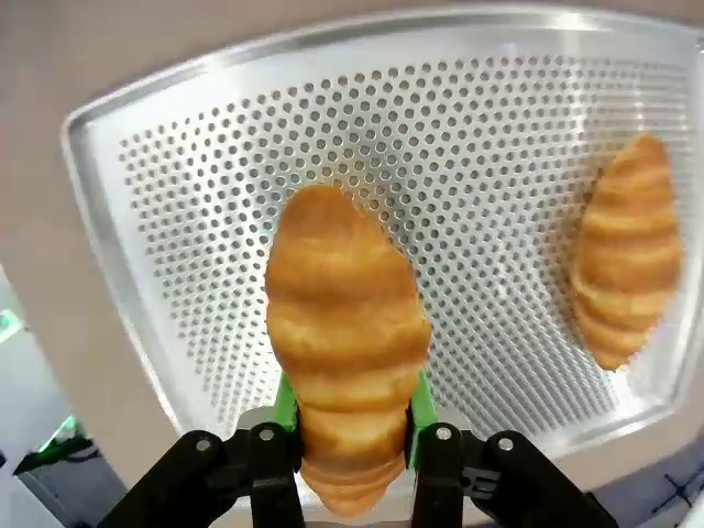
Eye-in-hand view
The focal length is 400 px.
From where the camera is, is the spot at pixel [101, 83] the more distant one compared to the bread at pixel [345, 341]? yes
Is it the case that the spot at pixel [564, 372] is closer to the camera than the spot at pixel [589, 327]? no
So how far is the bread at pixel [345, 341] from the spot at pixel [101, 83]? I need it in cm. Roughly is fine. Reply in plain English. Straight-line distance, the bread at pixel [345, 341] to the spot at pixel [101, 83]: 19 cm.
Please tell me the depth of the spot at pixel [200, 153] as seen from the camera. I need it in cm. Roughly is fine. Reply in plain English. The distance between the camera and the spot at pixel [200, 153] comes out to 19 cm.
